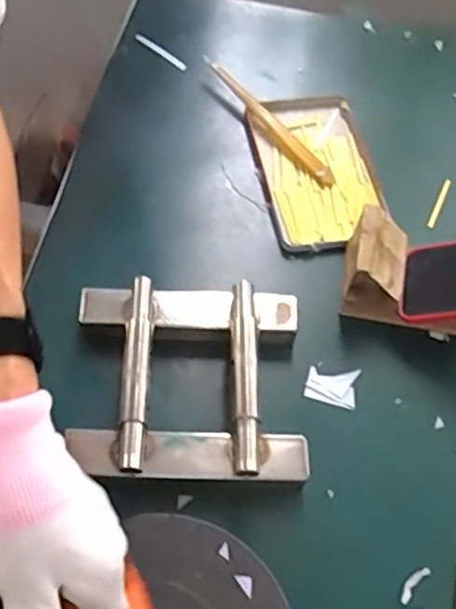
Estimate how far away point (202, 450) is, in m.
0.553
